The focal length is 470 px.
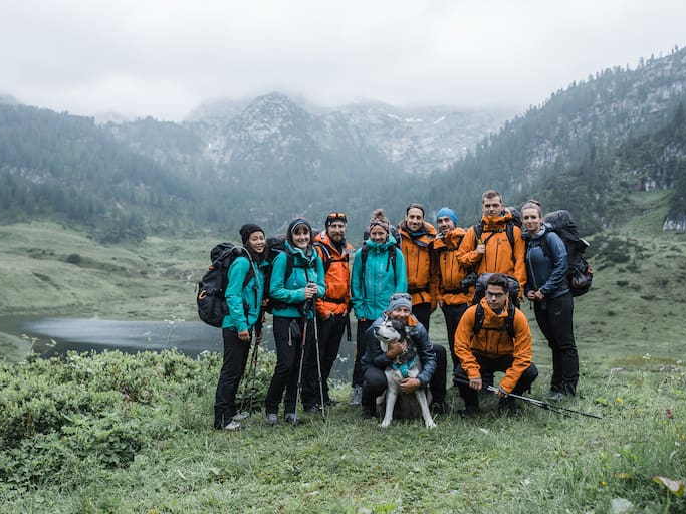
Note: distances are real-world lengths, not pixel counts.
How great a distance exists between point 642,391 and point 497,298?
3592 millimetres

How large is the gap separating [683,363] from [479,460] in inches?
865

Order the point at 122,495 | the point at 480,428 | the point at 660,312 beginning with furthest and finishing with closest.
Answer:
the point at 660,312, the point at 480,428, the point at 122,495

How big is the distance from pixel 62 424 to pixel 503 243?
697 cm

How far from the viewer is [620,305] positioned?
5570 cm

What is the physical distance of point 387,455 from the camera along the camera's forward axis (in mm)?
5596

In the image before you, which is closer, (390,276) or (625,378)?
(390,276)

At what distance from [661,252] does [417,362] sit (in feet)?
262

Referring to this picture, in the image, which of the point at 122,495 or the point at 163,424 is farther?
the point at 163,424

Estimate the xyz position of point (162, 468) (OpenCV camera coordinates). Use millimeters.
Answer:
(-2220, 2596, 5802)

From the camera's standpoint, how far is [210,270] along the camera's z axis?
7059 mm

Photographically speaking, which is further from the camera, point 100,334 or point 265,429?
point 100,334

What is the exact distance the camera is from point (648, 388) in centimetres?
798

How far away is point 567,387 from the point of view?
7546mm

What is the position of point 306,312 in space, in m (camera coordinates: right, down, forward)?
(-0.55, 0.85, 7.26)

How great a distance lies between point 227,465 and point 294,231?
3.26 m

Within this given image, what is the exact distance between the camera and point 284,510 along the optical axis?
14.6ft

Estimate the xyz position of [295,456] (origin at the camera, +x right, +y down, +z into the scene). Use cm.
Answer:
(-58, 244, 581)

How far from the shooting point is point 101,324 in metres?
77.4

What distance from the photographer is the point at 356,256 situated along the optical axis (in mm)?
7632

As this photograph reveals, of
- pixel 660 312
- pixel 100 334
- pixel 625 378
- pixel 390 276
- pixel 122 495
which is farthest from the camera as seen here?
pixel 100 334

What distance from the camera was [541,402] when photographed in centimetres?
659

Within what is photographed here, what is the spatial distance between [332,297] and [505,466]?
3633 millimetres
